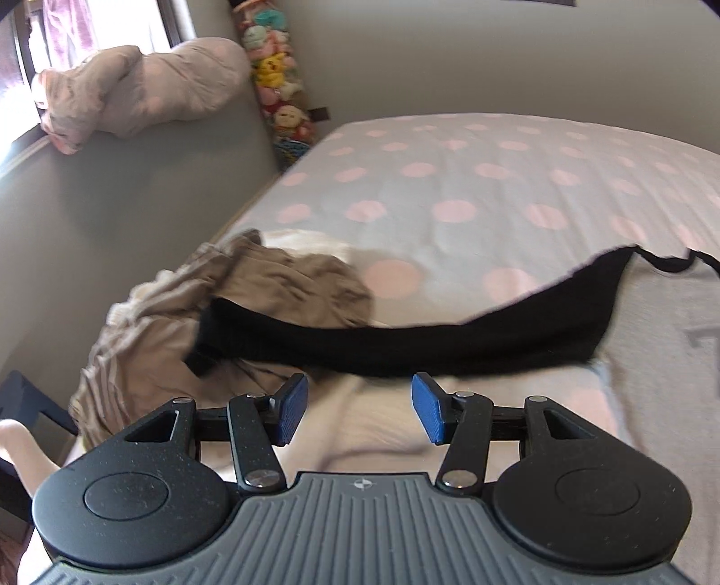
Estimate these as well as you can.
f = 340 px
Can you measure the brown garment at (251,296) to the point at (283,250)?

approximately 7.7 cm

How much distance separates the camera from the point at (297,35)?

approximately 142.6 cm

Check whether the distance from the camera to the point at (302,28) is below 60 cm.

no

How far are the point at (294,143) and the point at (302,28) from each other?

approximately 71.5 cm

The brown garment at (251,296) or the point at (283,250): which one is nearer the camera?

the brown garment at (251,296)

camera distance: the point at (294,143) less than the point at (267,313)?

no

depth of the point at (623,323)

approximately 29.0 cm

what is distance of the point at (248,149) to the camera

approximately 164.5 cm

